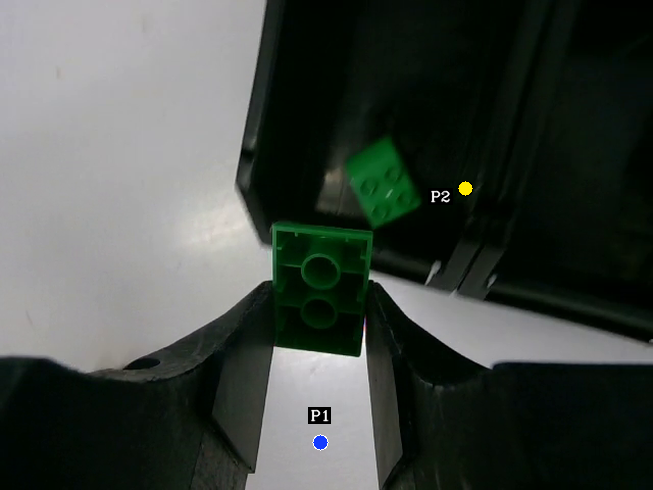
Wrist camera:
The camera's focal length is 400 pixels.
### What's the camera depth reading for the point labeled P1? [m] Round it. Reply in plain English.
Looks like 0.29 meters.

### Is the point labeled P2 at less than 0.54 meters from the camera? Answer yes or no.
Yes.

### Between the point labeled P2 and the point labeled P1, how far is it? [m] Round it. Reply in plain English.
Estimated: 0.21 meters.

